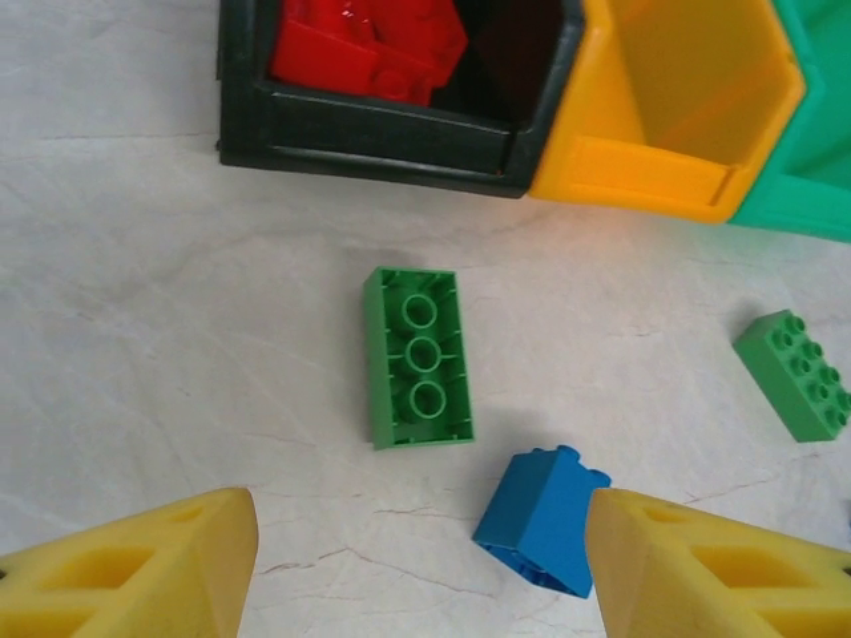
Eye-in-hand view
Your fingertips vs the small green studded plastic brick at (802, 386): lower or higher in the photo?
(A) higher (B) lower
B
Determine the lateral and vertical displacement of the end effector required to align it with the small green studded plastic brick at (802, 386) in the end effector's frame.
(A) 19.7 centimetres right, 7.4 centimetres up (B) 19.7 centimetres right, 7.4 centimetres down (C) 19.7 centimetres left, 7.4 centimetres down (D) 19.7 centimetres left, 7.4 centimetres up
B
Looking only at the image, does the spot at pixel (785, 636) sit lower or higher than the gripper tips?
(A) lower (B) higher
A
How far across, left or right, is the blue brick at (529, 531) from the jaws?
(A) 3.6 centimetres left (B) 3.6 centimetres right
B
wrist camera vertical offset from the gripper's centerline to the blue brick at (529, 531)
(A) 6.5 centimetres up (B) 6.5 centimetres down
B
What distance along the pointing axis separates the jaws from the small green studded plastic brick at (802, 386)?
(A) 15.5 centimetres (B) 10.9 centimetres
A
